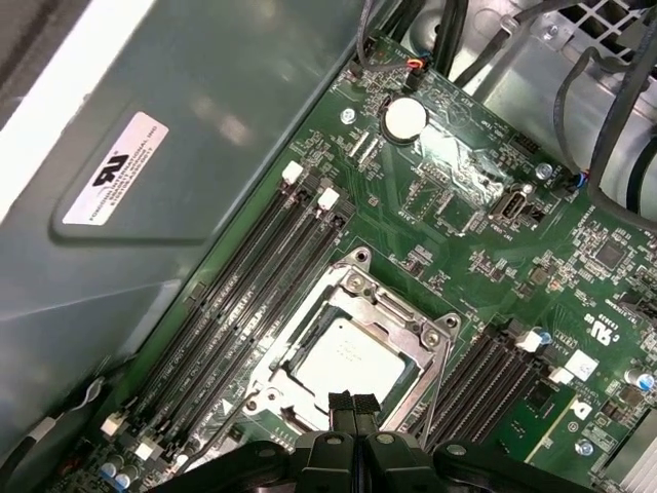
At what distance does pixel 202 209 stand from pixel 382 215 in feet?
0.28

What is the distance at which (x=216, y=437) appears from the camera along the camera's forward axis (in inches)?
8.11

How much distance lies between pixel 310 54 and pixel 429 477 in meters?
0.15

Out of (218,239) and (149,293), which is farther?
(218,239)

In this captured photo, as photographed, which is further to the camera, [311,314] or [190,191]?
[311,314]

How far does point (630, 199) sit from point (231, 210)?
20.2 centimetres

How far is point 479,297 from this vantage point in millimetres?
203

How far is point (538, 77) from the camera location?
21.3cm

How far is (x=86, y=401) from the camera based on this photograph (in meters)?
0.18

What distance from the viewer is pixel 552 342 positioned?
0.20 meters

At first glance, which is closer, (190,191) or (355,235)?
(190,191)

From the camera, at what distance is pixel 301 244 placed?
0.20 m

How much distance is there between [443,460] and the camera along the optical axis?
3.93 inches

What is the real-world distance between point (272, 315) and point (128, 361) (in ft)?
0.26

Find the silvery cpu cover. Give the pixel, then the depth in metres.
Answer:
(395,318), 0.198 metres

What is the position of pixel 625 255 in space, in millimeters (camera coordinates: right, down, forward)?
(149, 2, 201)

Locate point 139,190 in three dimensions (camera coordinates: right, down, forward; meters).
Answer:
(-0.051, -0.016, 0.108)

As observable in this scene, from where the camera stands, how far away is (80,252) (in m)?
0.10
